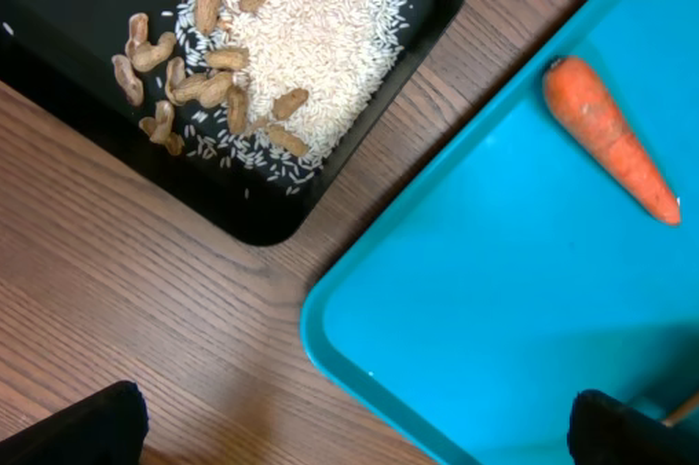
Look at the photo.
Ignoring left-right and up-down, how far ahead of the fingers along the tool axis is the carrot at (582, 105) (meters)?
0.179m.

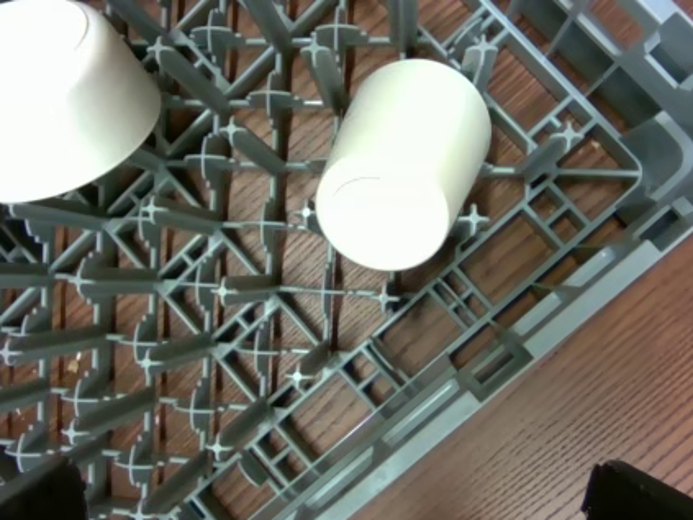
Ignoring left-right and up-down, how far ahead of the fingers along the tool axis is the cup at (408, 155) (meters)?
0.141m.

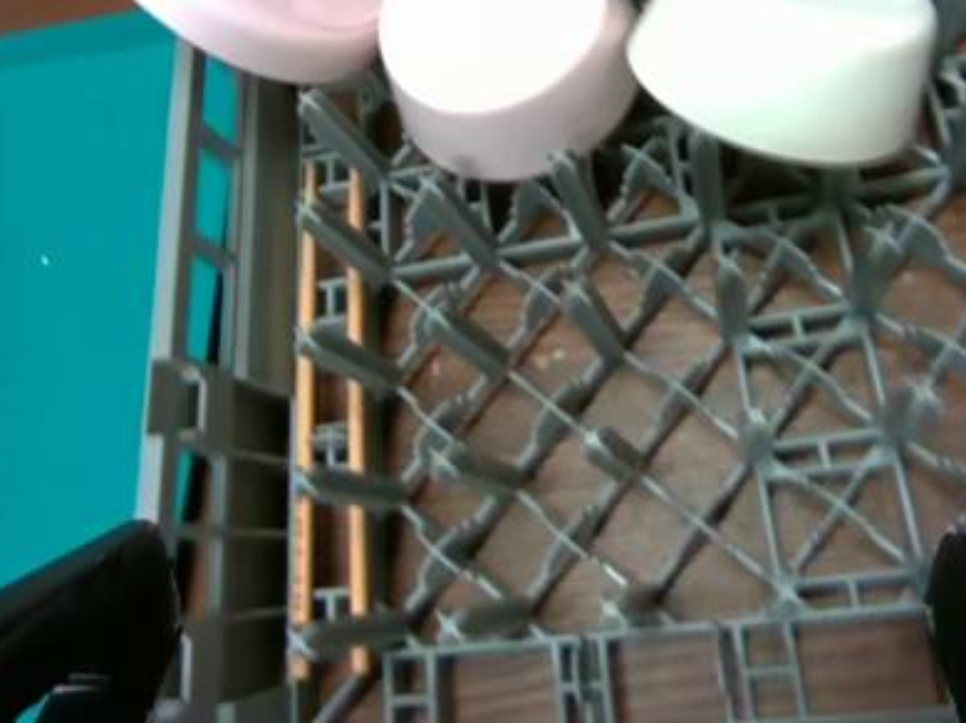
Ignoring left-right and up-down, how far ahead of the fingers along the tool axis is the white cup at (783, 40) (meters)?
0.215m.

